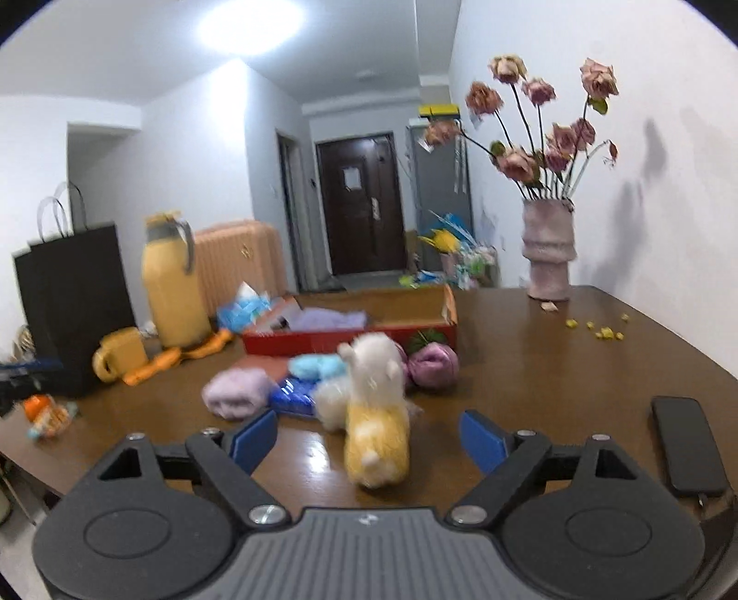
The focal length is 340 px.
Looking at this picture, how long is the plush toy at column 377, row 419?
roughly 13.2 cm
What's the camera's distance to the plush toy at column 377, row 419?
roughly 29.3 cm
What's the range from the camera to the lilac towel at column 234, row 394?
roughly 39.7 cm
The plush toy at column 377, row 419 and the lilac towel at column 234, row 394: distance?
roughly 20.4 cm
